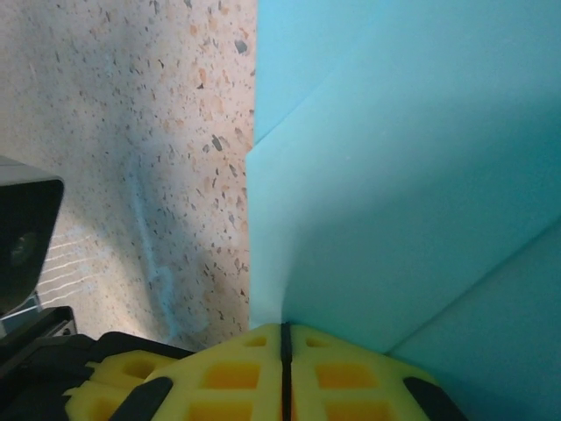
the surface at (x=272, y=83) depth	74 mm
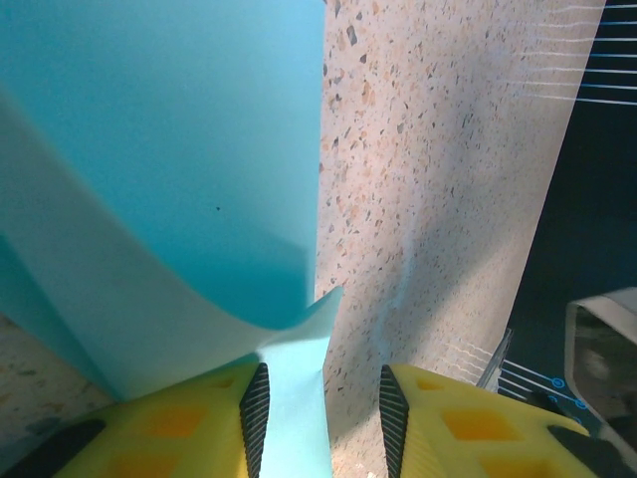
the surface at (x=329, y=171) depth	101 mm
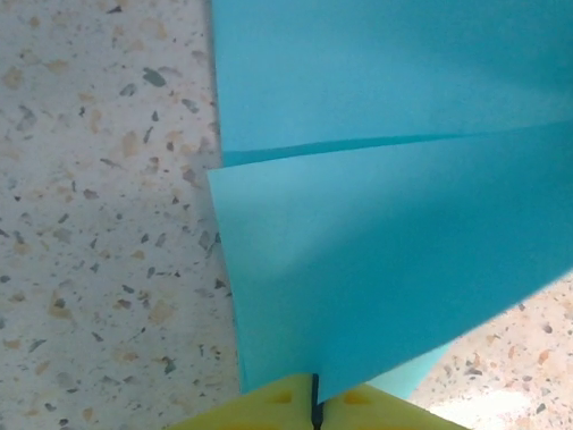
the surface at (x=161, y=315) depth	95 mm
